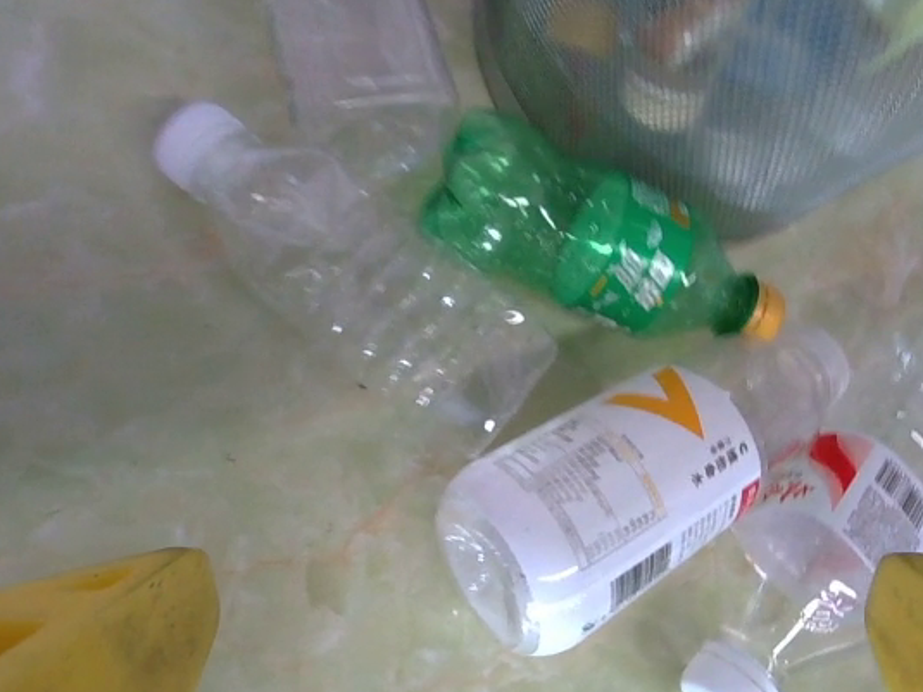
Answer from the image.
**What is the real-world size of the green bottle at column 592, row 237 at its longest? Roughly is fine. Don't use digits.**
One hundred fifty-seven millimetres

**Check whether the width of the white-labelled bottle at column 565, row 522 is under 38 millimetres. Answer yes or no.**
No

**The green bottle at column 592, row 237: how wide? Roughly is fine. Don't use digits.**
Fifty-six millimetres

